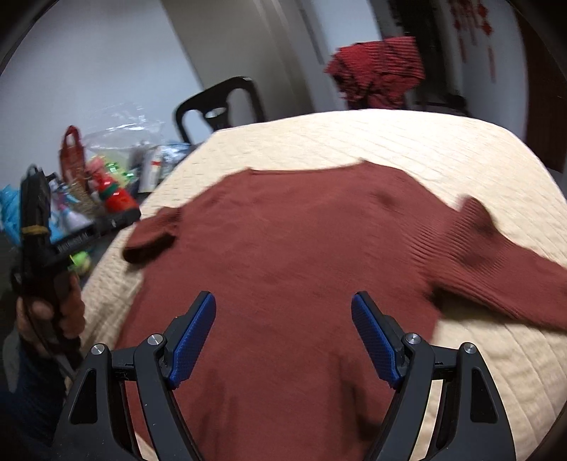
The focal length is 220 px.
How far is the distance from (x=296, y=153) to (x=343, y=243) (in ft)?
0.799

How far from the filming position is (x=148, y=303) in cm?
22.3

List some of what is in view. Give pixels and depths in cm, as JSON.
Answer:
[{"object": "beige quilted table cover", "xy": [408, 142], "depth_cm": 29.4}, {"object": "rust-red knit sweater", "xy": [301, 255], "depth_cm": 20.2}, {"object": "dark chair", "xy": [220, 103], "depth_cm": 74.4}, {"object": "red jar", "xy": [119, 199], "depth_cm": 42.2}, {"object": "red checked garment", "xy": [379, 71], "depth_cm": 68.3}]

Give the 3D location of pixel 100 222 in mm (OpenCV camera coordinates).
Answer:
(-197, -18, 177)

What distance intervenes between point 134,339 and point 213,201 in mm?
232

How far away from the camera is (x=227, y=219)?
28.3 centimetres

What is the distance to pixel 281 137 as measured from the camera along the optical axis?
0.451m

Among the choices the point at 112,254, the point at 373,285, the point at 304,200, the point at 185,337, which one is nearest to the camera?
the point at 185,337

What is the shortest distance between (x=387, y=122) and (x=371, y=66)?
649mm

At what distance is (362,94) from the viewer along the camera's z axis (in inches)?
31.39

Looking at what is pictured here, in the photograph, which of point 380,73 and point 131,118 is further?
point 380,73

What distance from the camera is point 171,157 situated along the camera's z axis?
0.558m

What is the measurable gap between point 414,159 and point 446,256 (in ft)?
0.642

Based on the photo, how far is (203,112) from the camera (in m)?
0.771

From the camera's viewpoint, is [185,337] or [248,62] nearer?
[185,337]

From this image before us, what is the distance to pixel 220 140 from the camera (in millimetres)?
601

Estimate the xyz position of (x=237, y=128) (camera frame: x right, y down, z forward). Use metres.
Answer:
(-0.142, -0.361, 0.639)

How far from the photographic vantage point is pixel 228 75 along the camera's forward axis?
0.931 meters
